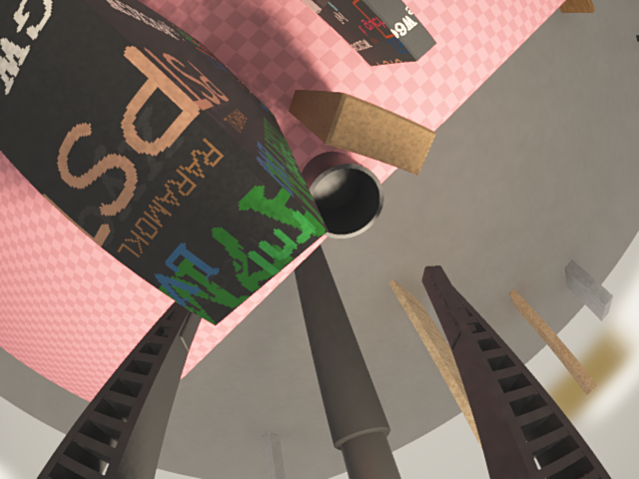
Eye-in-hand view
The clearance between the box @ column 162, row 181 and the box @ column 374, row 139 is 0.7 cm.
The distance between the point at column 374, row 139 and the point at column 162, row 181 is 4.9 cm.
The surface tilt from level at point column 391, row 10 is 0°.
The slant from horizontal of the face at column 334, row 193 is 0°.
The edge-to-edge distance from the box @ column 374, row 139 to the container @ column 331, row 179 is 1.3 cm.
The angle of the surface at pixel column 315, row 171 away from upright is 3°.
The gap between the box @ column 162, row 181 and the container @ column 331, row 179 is 3.0 cm.
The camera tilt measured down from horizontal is 58°.
